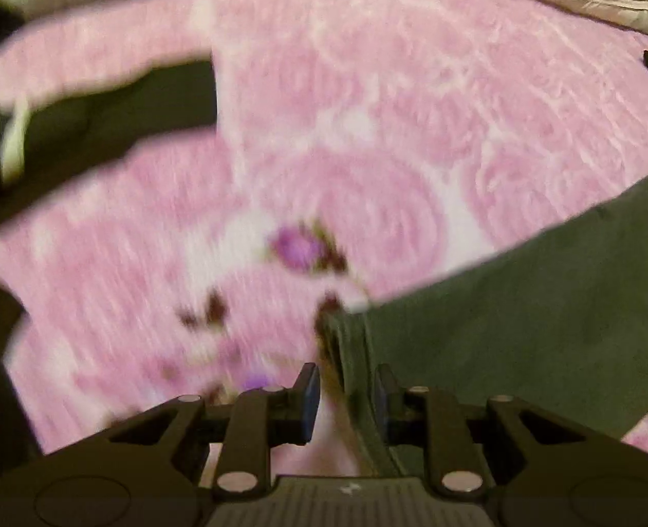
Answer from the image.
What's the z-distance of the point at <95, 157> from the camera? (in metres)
0.270
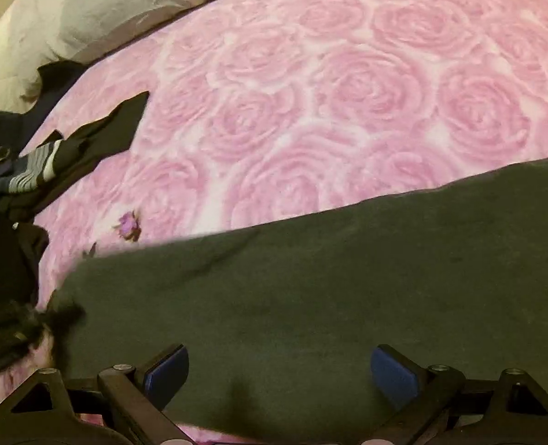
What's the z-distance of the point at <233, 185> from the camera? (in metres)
0.348
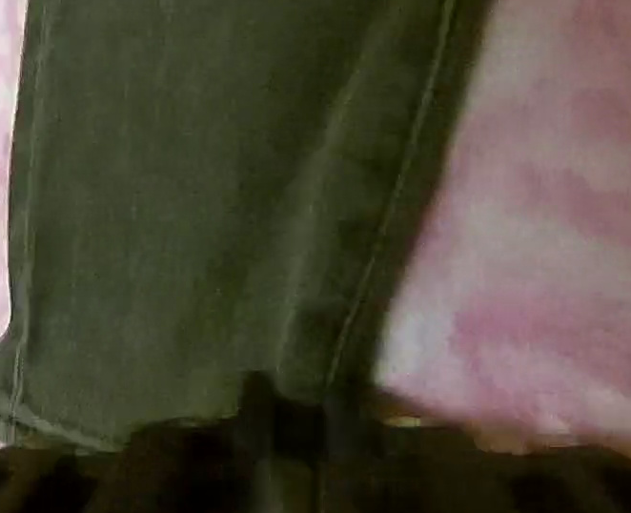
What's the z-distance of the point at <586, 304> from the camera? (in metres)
0.115
